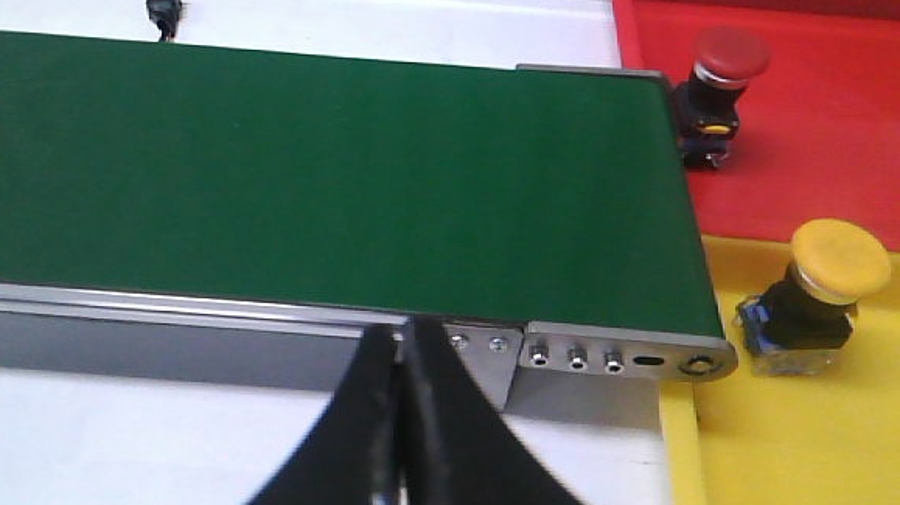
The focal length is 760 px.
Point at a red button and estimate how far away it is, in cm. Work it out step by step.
Location: (732, 52)
Endpoints: (697, 53), (768, 53)
Apparent size = 768 - 697 = 71 px
True size ≈ 3.5 cm
Depth = focal length × true size / apparent size = 760 × 3.5 / 71 = 37.5 cm
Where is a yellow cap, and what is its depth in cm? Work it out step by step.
Location: (843, 264)
Endpoints: (795, 261), (889, 261)
Apparent size = 889 - 795 = 94 px
True size ≈ 3.6 cm
Depth = focal length × true size / apparent size = 760 × 3.6 / 94 = 29.1 cm
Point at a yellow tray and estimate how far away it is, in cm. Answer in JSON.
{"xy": [784, 462], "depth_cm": 32.8}
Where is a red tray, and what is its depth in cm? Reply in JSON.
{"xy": [815, 151], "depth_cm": 45.4}
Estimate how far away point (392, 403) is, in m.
0.088
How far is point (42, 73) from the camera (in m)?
0.378
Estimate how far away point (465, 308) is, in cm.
29.7
